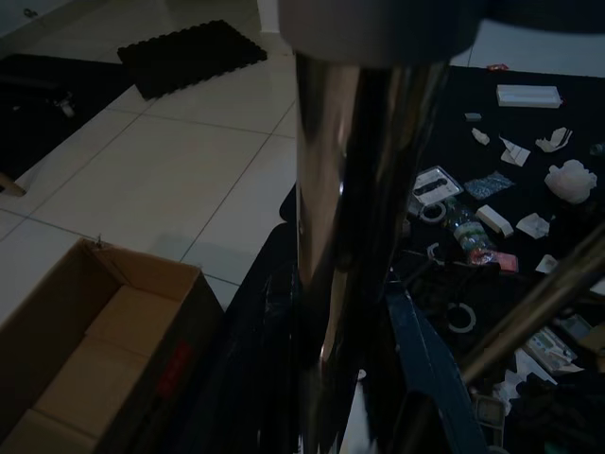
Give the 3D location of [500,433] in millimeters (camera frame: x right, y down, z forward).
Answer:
(318, 330, 606)

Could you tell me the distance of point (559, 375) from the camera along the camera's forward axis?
65.7 centimetres

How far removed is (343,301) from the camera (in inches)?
2.77

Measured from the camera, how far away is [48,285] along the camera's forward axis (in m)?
0.72

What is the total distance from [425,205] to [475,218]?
0.398ft

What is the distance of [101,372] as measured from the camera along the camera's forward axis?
2.480ft

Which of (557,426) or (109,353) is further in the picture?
(109,353)

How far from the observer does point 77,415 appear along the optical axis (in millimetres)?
708

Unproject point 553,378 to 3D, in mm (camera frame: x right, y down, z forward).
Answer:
(434, 259, 651)

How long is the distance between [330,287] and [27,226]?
1.26 meters

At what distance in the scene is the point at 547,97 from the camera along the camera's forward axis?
46.24 inches

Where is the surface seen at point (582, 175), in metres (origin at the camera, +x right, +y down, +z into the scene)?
(0.651, -0.127, 0.873)

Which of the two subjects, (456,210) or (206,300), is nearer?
(206,300)

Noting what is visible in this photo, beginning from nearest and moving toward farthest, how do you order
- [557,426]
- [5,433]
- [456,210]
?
1. [557,426]
2. [5,433]
3. [456,210]

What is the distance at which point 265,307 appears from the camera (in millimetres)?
75

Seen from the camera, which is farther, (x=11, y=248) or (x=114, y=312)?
(x=11, y=248)

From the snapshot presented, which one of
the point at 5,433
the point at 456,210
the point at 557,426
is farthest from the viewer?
the point at 456,210

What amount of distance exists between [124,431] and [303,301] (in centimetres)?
63.6

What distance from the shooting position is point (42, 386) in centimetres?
74.0

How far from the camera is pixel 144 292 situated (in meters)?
0.87

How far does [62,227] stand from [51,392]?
1.572 feet

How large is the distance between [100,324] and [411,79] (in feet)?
3.02

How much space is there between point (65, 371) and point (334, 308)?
0.89 m
